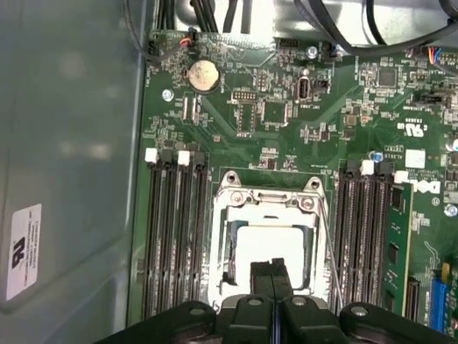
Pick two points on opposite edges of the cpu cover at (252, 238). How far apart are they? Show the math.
Physical span ≈ 7.7 cm
Edges: (211, 238), (327, 238)
Apparent span = 327 - 211 = 116 px
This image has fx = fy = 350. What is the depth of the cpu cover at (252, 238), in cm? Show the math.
Depth = focal length · physical span / apparent span = 350 · 7.7 / 116 = 23.2 cm
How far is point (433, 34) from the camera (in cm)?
22.1
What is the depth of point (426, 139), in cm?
23.2
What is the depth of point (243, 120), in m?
0.233
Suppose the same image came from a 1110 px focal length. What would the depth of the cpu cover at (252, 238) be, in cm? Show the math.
Depth = focal length · physical span / apparent span = 1110 · 7.7 / 116 = 73.7 cm
